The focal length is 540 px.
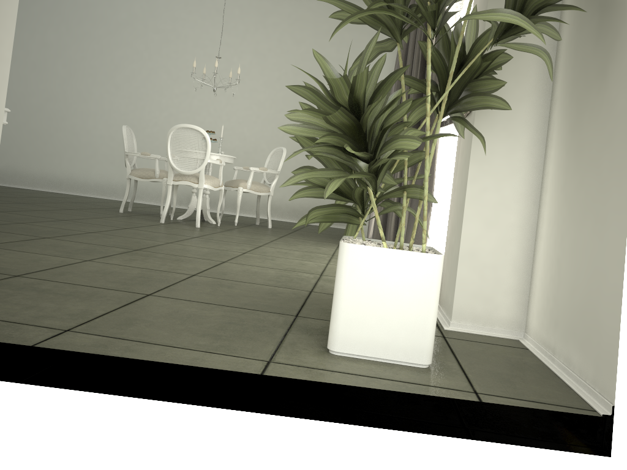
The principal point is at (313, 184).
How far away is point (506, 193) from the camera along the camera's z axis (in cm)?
227

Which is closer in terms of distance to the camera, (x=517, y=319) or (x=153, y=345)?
(x=153, y=345)

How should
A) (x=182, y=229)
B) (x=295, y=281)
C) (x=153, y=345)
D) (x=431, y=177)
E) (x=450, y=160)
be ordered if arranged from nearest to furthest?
(x=153, y=345), (x=431, y=177), (x=295, y=281), (x=450, y=160), (x=182, y=229)

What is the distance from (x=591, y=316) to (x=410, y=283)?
0.55 metres

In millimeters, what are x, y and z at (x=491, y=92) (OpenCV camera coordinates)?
(666, -340, 2016)

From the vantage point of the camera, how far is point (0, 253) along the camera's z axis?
9.12ft

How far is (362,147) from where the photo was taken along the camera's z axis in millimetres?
1645

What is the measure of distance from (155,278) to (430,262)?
1479mm

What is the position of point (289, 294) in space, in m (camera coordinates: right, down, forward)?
(-0.11, 0.53, 2.61)

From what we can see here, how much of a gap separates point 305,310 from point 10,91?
29.6 feet

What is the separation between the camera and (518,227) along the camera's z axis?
2.26 meters

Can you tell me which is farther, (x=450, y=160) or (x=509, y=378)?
(x=450, y=160)

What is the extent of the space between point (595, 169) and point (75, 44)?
9.31 m

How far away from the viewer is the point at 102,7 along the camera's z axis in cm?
922

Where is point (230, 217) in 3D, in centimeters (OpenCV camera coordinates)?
(-124, 50, 806)

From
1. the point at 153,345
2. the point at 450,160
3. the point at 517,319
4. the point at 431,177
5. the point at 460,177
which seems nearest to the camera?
the point at 153,345

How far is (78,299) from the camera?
6.59 ft

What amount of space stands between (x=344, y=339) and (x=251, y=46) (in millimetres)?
7846

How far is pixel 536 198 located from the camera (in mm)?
2254

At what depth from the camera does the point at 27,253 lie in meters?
2.86

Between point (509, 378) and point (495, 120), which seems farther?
point (495, 120)

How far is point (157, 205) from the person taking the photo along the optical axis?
899 cm

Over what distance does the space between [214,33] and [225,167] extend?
2.26m
